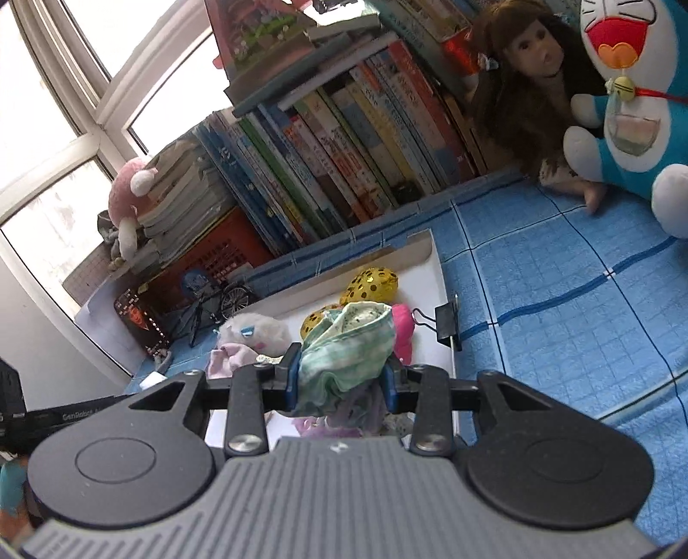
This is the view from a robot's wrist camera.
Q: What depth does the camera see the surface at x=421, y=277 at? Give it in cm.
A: 32.7 centimeters
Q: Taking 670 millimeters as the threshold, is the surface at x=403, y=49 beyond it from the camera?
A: no
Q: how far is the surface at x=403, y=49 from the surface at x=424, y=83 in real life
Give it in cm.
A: 5.7 centimeters
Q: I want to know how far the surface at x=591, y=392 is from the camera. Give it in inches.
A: 5.6 inches
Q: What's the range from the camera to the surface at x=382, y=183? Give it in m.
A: 0.504 meters
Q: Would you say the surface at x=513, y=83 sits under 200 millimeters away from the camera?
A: no
